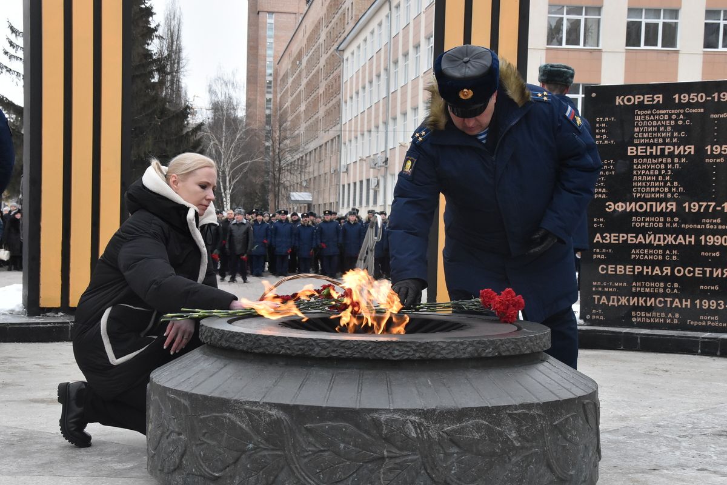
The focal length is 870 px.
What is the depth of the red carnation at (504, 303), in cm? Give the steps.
Opposite edges: (480, 302), (524, 302)
Real size ≈ 18.1 cm
Apparent size = 524 − 480 = 44 px
Depth = focal length × real size ÷ apparent size = 870 × 18.1 ÷ 44 = 357.9 cm
